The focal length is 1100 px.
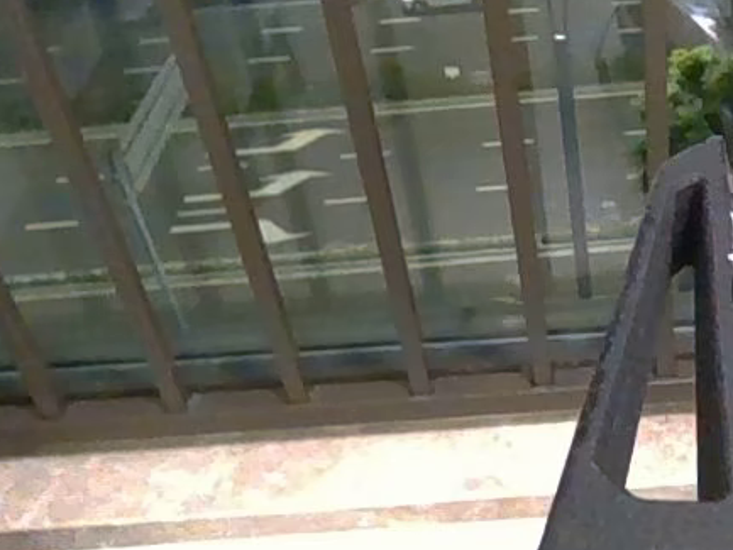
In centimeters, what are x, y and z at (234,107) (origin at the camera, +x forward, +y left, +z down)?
(110.0, 11.8, -15.9)

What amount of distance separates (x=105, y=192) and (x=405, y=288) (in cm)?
30.8

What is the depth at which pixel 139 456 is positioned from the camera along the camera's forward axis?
1377 mm

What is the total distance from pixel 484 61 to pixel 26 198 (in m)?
0.488

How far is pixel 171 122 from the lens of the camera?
1123mm

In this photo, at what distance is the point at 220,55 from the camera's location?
41.99 inches

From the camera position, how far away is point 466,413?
4.172 ft

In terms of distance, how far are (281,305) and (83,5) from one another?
14.29 inches

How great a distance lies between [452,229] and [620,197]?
176 mm

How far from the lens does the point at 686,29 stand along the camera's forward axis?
37.71 inches

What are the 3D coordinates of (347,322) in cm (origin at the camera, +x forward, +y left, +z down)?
(125.1, 1.5, 5.0)

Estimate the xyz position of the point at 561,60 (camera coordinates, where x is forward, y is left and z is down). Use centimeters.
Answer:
(100.1, -17.7, -19.8)

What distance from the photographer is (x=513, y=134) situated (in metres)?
1.059

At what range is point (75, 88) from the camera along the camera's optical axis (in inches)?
43.95

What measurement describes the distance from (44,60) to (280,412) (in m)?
0.460

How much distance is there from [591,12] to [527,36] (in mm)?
63

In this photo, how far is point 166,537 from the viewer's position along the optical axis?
134.6cm

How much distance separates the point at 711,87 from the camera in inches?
38.96
